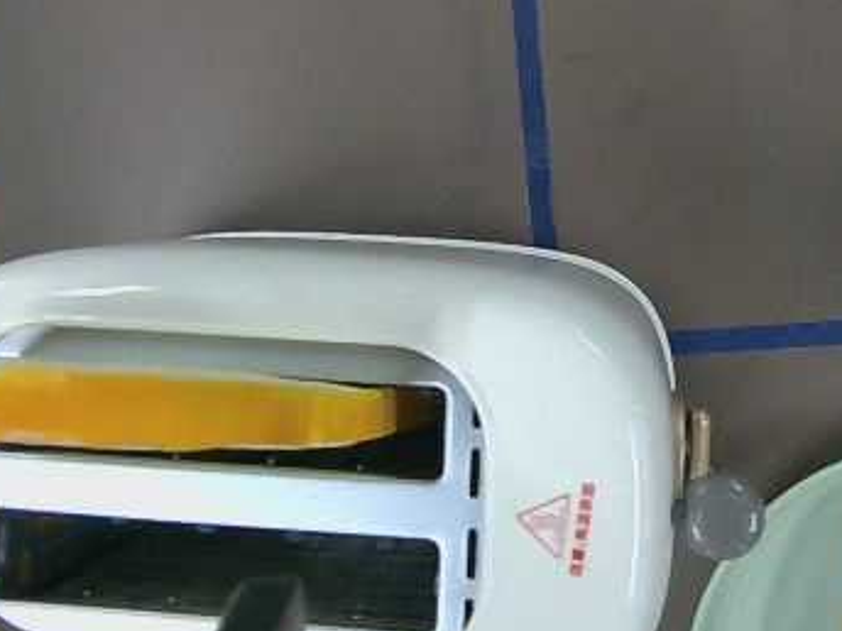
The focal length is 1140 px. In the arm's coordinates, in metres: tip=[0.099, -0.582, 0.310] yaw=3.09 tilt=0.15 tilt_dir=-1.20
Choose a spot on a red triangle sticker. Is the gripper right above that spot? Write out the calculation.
Red triangle sticker: pixel (544, 517)
Spot straight below the gripper: (640, 416)
Offset right in the picture ≈ -0.027 m
Offset up in the picture ≈ -0.026 m
Picture right, in the arm's axes = (cos(yaw), sin(yaw)) = (cos(3.09), sin(3.09)) = (-0.999, 0.052)
Picture up, in the arm's axes = (-sin(yaw), cos(yaw)) = (-0.052, -0.999)
Move = offset right × picture right + offset up × picture up = -0.027 × (-0.999, 0.052) + (-0.026) × (-0.052, -0.999) = (0.028, 0.025) m
Target = tip + move = (0.099, -0.582) + (0.028, 0.025) = (0.127, -0.557) m
Length of the move = √(0.028² + 0.025²) = 0.038 m
Lined up (within 0.02 m)? 0.038 ≥ 0.02, so no
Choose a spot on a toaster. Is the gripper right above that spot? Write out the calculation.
Toaster: pixel (480, 553)
Spot straight below the gripper: (640, 416)
Offset right in the picture ≈ -0.044 m
Offset up in the picture ≈ -0.037 m
Picture right, in the arm's axes = (cos(yaw), sin(yaw)) = (cos(3.09), sin(3.09)) = (-0.999, 0.052)
Picture up, in the arm's axes = (-sin(yaw), cos(yaw)) = (-0.052, -0.999)
Move = offset right × picture right + offset up × picture up = -0.044 × (-0.999, 0.052) + (-0.037) × (-0.052, -0.999) = (0.046, 0.035) m
Target = tip + move = (0.099, -0.582) + (0.046, 0.035) = (0.145, -0.547) m
Length of the move = √(0.046² + 0.035²) = 0.058 m
Lined up (within 0.02 m)? 0.058 ≥ 0.02, so no
